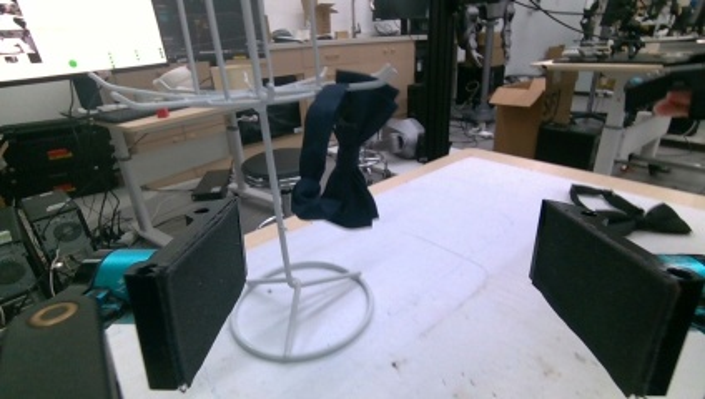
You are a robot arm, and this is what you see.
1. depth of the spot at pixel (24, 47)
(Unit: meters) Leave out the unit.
1.194
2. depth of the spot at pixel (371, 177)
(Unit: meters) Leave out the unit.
2.311
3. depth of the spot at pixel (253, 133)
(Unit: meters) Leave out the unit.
2.574
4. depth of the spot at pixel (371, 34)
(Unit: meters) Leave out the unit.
3.511
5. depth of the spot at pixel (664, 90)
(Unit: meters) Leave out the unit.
0.313
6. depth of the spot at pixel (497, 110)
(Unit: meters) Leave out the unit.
2.332
